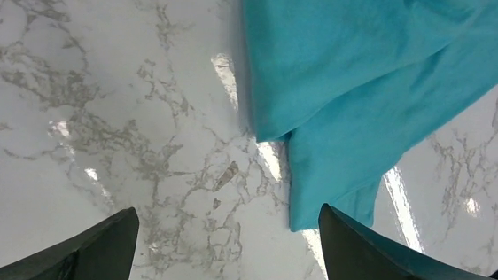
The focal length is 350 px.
What's the along-axis gap between the gripper tips and the teal cloth at x=371, y=50? Answer in millimetres. Roughly is fine.
Around 129 millimeters.

The teal cloth at x=371, y=50, left or right of the fingertips, and how much? Answer in millimetres. Roughly is fine.
Right: 97 millimeters.

